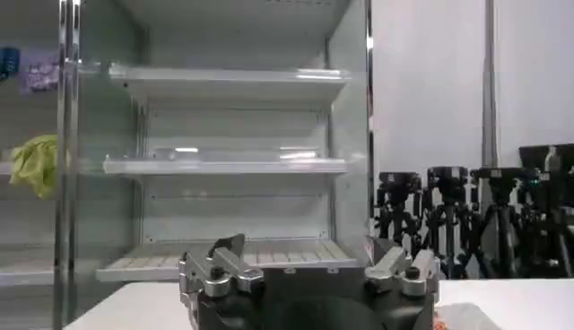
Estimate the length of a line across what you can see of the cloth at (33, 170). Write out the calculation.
True size ≈ 17.1 cm
Edge pixels: (32, 189), (35, 138)
Apparent size = √((35 - 32)² + (189 - 138)²) = 51 px
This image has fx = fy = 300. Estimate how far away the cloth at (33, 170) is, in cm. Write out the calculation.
Depth = focal length × true size / apparent size = 300 × 17.1 / 51 = 100.6 cm
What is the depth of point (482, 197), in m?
1.53
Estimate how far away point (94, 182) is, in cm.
102.4
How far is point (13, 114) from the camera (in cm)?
125.6
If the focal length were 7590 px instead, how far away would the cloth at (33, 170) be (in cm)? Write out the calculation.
Depth = focal length × true size / apparent size = 7590 × 17.1 / 51 = 2544.9 cm
